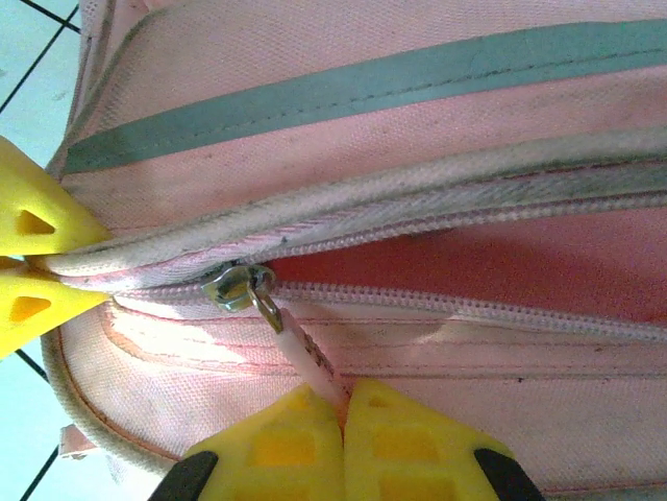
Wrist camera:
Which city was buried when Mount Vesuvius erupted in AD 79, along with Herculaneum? Pompeii
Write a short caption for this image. Robot grippers working a bag's zip
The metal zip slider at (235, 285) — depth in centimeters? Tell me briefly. Its depth is about 8.1 cm.
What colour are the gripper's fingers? The gripper's fingers are yellow.
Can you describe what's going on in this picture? A pink fabric bag with a partly open zip lies on a pale tiled floor. Yellow gripper fingers at the bottom are holding the zip's pull tab, and another yellow pair at the left is at the end of the zip. A grey-green strip runs across the upper part of the bag.
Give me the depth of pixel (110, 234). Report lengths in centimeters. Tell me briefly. About 9.7 cm.
